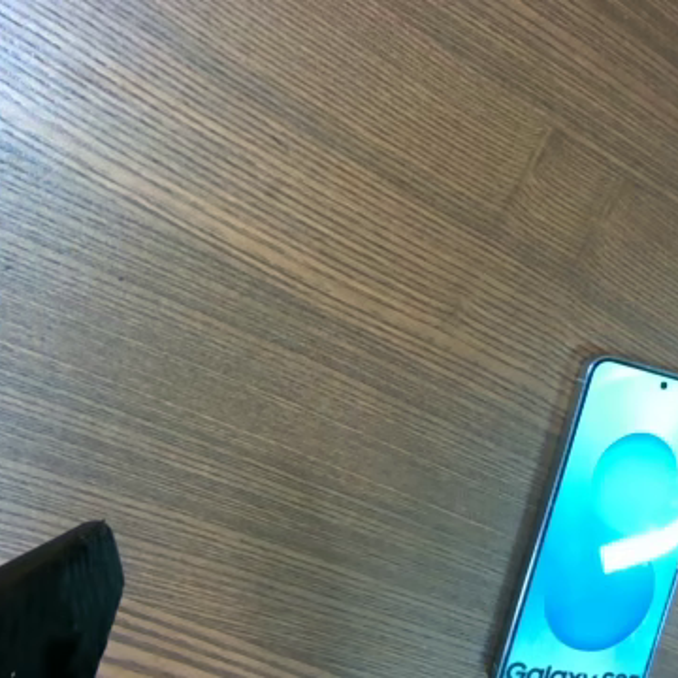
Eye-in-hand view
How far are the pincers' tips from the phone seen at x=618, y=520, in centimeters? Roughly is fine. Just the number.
18
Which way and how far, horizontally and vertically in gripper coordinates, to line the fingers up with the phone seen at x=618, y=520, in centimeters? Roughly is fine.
right by 8, then down by 10
